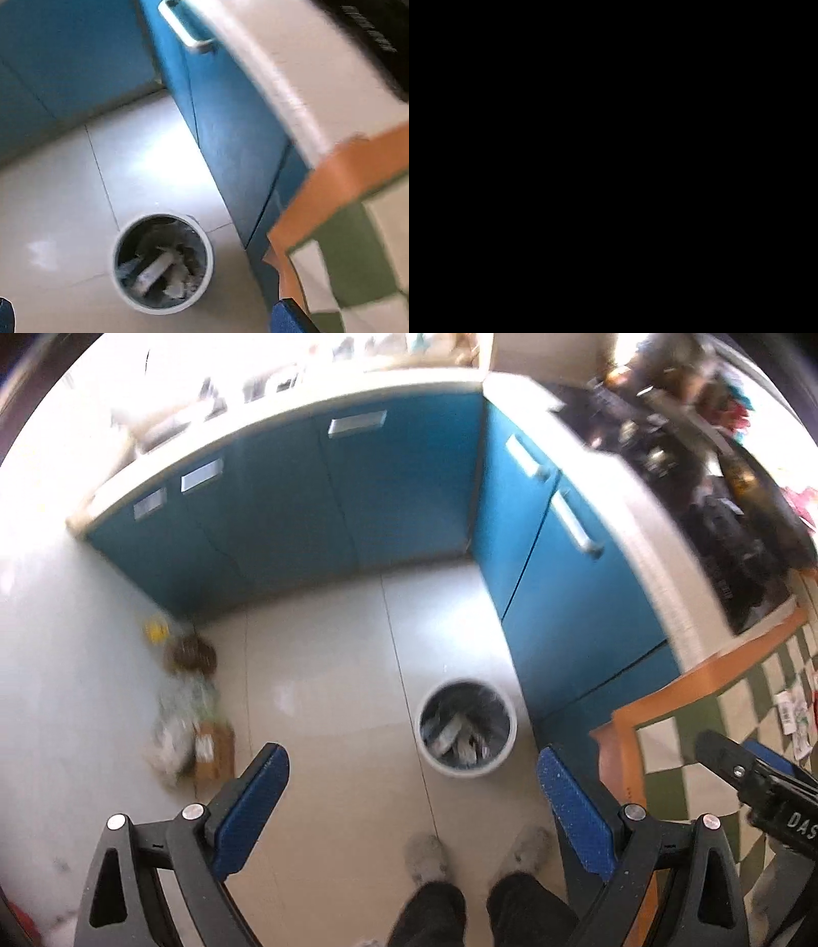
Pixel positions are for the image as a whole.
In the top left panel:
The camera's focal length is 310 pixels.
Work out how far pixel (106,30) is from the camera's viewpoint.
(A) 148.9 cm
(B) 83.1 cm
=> B
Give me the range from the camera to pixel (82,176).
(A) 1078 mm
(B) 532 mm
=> A
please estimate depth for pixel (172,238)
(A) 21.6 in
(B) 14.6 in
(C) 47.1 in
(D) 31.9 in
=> D
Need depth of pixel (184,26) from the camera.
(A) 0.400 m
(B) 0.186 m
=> A
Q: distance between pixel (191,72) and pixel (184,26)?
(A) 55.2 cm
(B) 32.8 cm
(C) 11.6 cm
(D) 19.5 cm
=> D
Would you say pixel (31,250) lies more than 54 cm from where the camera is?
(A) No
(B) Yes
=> B
